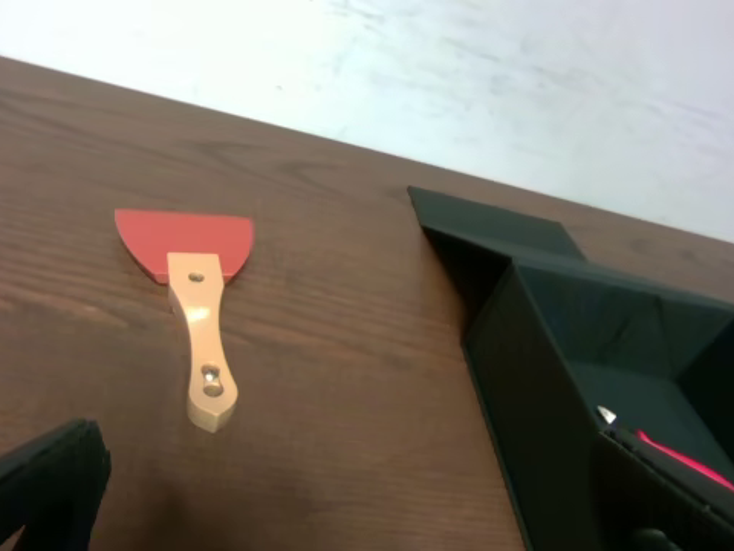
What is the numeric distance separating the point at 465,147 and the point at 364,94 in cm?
14.0

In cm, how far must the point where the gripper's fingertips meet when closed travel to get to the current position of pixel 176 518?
16.4

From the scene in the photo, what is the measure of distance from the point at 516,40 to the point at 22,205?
486mm

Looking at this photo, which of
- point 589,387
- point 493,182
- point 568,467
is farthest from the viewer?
point 493,182

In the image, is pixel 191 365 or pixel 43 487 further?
pixel 191 365

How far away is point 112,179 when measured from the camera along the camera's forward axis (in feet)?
1.30

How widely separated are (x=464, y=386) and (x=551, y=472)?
0.10 m

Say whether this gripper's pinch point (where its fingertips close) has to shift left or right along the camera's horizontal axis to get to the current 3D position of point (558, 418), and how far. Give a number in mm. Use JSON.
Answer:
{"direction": "right", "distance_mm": 100}

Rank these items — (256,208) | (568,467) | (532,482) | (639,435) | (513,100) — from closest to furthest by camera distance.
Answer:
(568,467) < (532,482) < (639,435) < (256,208) < (513,100)

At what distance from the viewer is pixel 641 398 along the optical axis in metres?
0.38

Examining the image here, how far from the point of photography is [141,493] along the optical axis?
0.22m

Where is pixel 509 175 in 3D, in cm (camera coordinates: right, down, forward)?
(17.9, -12.6, 63.1)

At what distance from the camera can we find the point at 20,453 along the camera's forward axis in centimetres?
7.4

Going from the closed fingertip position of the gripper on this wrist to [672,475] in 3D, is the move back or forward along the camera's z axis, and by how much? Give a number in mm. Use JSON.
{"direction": "back", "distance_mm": 20}

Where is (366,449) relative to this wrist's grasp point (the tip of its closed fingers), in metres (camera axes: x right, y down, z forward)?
(0.003, 0.063, 0.182)

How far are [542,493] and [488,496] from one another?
3.4 centimetres

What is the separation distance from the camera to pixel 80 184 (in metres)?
0.38

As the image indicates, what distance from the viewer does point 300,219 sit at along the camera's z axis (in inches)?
17.11

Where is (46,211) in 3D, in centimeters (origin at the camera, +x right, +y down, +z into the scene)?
(-22.8, -4.5, 34.3)

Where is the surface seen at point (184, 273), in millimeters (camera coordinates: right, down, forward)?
(-118, -2, 315)

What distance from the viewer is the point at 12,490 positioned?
69 millimetres

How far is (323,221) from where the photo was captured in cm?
44.4

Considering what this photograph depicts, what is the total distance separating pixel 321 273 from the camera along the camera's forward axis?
0.39m

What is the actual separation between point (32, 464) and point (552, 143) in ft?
2.07

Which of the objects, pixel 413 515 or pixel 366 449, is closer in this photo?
pixel 413 515

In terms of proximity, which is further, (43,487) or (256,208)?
(256,208)

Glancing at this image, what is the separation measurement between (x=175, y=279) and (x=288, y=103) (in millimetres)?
310
